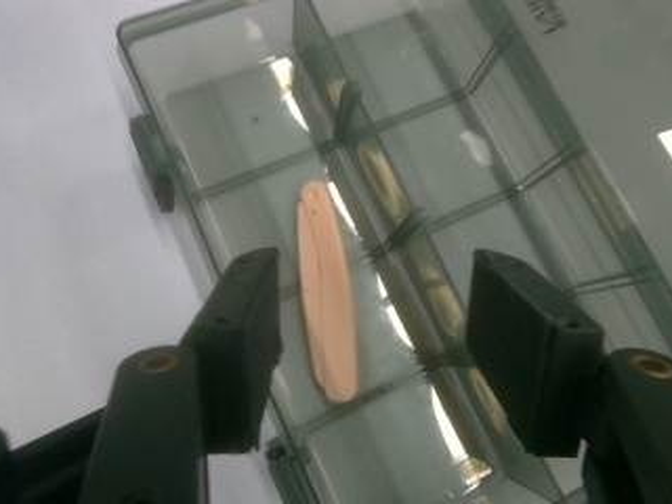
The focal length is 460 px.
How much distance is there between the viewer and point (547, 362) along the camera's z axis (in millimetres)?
73

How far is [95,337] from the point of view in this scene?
165 mm

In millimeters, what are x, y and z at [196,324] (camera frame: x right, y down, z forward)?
(-22, 11, 72)

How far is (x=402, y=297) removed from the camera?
6.97 inches

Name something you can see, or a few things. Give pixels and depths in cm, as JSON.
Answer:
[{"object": "box", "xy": [540, 135], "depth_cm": 17.2}]

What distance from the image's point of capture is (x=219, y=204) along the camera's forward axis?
0.178 metres

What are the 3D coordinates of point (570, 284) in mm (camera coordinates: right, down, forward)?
(94, 13, 184)

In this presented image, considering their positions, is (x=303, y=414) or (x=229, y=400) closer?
(x=229, y=400)

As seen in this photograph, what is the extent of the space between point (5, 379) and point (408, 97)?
7.40 inches

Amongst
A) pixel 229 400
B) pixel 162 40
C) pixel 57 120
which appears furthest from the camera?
pixel 57 120

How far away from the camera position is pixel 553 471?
121 mm

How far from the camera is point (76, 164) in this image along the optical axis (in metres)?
0.177

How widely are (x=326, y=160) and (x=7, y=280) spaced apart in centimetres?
12.8

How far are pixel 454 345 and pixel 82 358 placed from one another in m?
0.135

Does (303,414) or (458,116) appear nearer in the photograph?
(303,414)

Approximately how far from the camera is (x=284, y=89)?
19.0 cm

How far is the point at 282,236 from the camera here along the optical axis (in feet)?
0.585

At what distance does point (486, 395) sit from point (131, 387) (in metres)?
0.135
